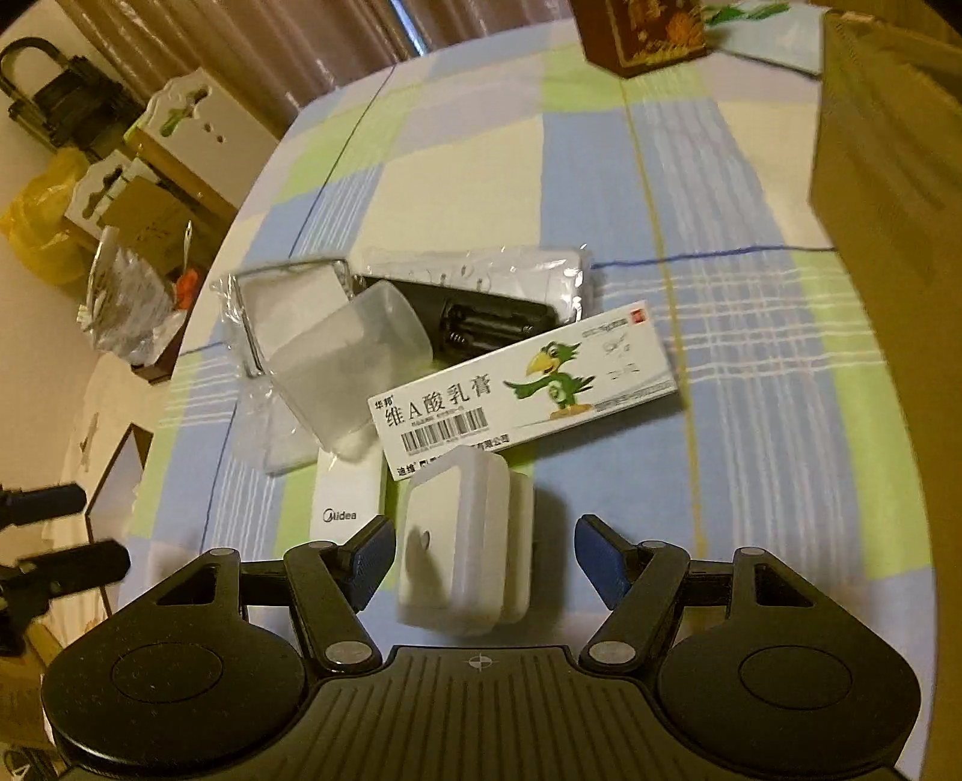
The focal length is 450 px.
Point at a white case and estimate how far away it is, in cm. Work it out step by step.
Pixel: (460, 541)
Opposite edges: (460, 635), (467, 446)
Span in pixels = sqrt((467 - 460)^2 + (635 - 446)^2) = 189 px
Physical span ≈ 6.2 cm
Distance = focal length * physical span / span in pixels = 450 * 6.2 / 189 = 14.8 cm
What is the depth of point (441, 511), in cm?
14.9
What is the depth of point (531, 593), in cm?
17.2
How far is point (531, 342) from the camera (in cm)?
17.4
